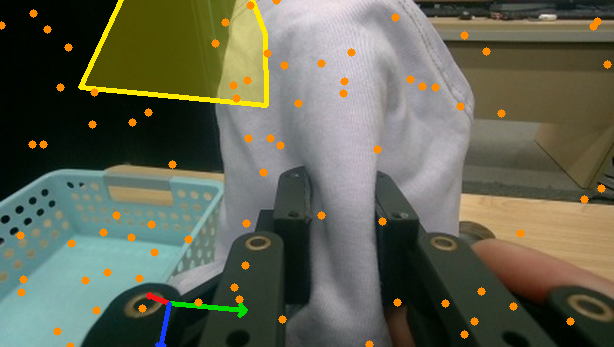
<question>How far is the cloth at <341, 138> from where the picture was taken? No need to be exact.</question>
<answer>9 centimetres</answer>
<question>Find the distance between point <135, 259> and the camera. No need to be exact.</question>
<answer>35 centimetres</answer>
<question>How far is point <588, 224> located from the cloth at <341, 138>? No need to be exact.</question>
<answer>45 centimetres</answer>
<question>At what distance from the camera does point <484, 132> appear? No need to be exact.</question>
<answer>212 centimetres</answer>
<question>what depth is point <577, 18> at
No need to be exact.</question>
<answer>128 centimetres</answer>
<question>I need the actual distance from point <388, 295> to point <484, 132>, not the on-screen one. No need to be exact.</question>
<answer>238 centimetres</answer>
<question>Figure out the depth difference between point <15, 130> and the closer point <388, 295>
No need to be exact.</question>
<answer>102 centimetres</answer>
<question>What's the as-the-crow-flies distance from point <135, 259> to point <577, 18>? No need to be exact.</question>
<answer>175 centimetres</answer>
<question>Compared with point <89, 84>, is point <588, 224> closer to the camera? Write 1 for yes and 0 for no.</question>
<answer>1</answer>
